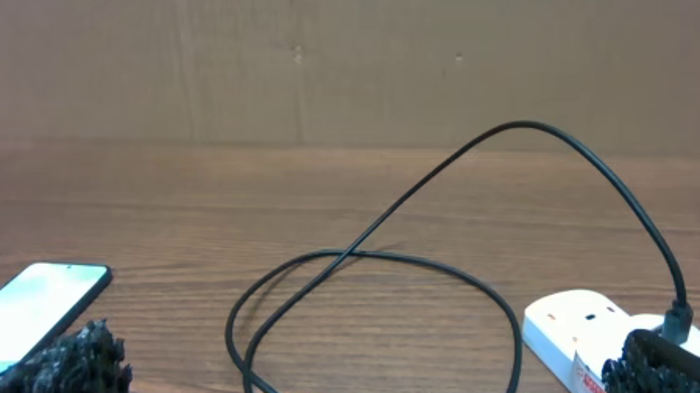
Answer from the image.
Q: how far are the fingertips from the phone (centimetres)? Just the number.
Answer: 38.4
